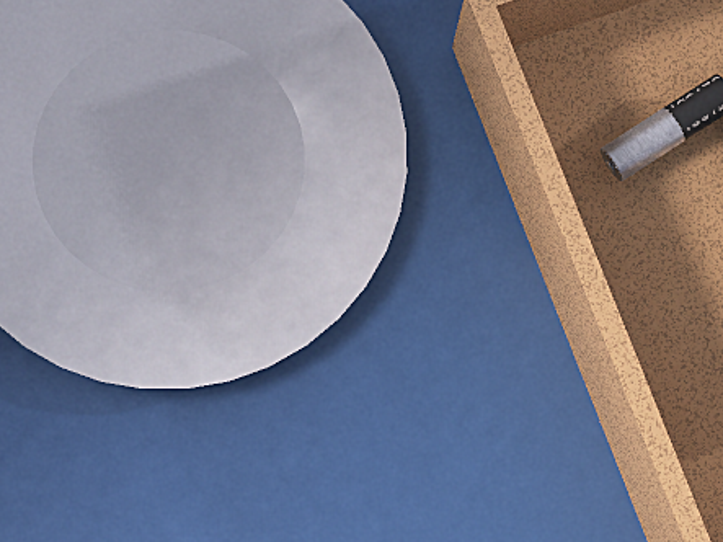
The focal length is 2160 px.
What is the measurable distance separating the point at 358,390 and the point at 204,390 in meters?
0.069

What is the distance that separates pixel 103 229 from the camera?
988 millimetres

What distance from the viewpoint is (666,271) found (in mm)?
995

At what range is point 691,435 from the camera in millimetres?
978

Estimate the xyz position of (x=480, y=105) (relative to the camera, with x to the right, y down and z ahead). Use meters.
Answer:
(0.055, -0.077, 0.999)

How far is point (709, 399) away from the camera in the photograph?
0.982 m

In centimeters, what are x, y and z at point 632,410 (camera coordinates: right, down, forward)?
(11.4, 5.9, 90.6)

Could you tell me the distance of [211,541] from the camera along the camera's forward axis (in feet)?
3.158

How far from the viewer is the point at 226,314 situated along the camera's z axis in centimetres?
97.5

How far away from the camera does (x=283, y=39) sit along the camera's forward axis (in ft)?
3.300

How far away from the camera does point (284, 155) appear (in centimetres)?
99.9

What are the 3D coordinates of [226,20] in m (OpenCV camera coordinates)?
(-0.063, -0.117, 1.009)

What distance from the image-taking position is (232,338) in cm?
97.1
